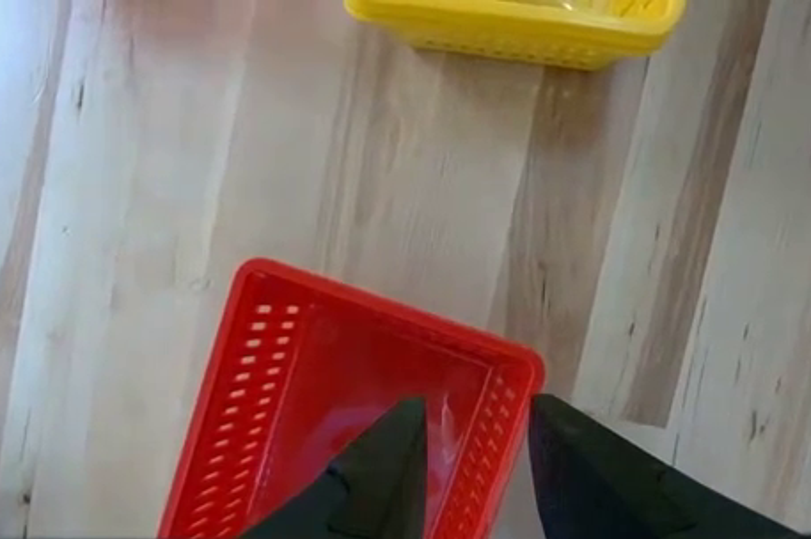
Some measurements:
[request] What move in the plane normal to the approach direction makes the tool tip face the yellow basket seen at <511, 29> head-on? No need to be exact.
[reply] 18 mm to the right; 85 mm up
[request] So is the red basket seen at <327, 351> left of the fingers, or right of them?
[reply] left
